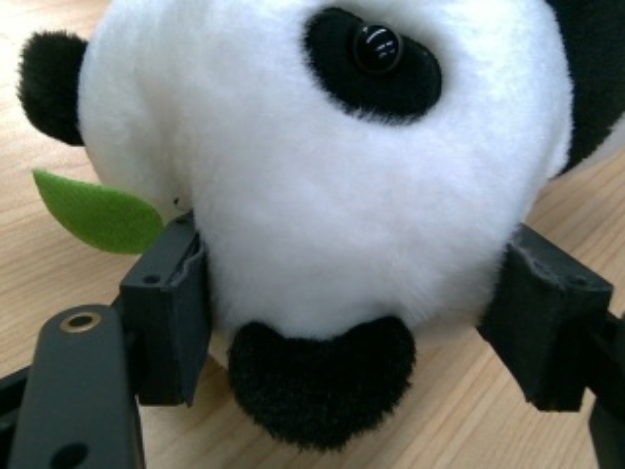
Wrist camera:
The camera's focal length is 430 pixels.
### Depth of point (491, 354) from the viewer (inches)?
6.0

### How far is the single green felt leaf at (94, 210) from where the picture was taken (inches)?
3.9

### Checking: how far is the single green felt leaf at (94, 210) from the panda plush toy at (325, 176) (inches)?
2.2

### So is the panda plush toy at (325, 176) further from the camera than 8 inches, would you say? Return a boolean.
false

